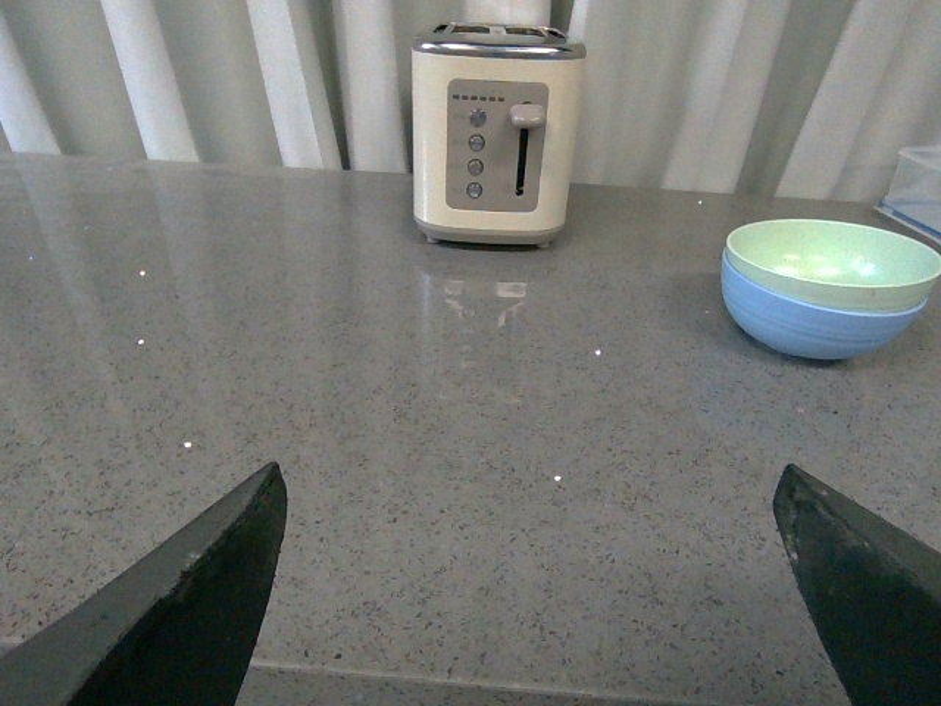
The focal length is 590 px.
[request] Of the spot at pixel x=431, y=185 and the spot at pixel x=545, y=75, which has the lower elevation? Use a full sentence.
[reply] The one that's lower is the spot at pixel x=431, y=185.
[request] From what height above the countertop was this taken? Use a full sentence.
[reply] The lens's height over the countertop is 21.7 centimetres.
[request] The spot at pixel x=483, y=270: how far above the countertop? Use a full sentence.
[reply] Relative to the countertop, the height of the spot at pixel x=483, y=270 is 0.0 centimetres.
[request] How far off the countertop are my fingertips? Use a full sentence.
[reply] The fingertips are 14.5 centimetres off the countertop.
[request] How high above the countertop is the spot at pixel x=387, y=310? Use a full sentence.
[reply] Relative to the countertop, the height of the spot at pixel x=387, y=310 is 0.0 centimetres.
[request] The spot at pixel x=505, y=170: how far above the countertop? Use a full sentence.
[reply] Relative to the countertop, the height of the spot at pixel x=505, y=170 is 8.2 centimetres.
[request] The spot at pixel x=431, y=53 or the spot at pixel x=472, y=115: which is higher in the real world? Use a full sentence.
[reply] The one that's higher is the spot at pixel x=431, y=53.
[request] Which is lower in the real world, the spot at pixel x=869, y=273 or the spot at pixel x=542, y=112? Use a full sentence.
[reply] The one that's lower is the spot at pixel x=869, y=273.
